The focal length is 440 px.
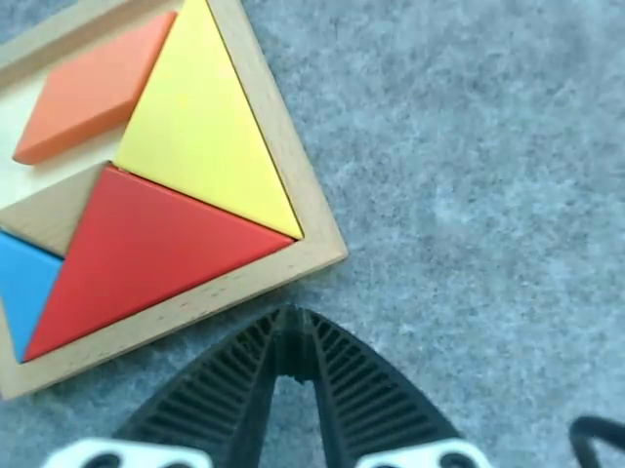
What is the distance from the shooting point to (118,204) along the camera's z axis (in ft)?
0.463

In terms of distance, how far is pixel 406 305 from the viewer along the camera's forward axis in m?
0.132

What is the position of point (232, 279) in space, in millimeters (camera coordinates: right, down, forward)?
(-28, 14, 134)

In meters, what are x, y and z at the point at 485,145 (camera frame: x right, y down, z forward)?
(0.049, -0.027, 0.134)

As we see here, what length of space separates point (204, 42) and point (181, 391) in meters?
0.110

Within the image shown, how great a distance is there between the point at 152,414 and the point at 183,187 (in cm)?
7.5

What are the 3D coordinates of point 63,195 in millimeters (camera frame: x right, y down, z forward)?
(-88, -13, 149)

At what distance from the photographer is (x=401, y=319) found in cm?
13.2

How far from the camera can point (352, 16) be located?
0.481 feet

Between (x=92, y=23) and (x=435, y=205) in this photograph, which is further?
(x=92, y=23)

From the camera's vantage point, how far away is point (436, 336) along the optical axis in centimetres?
13.0

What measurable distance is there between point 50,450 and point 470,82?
0.181 metres

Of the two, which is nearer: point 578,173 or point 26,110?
point 578,173

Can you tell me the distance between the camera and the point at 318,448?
13.1cm

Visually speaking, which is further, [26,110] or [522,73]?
[26,110]

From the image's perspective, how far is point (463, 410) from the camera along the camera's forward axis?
126 millimetres

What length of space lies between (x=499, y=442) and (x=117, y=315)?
0.118 meters

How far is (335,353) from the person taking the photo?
4.11 inches

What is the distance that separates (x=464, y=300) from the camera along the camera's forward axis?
0.130 m
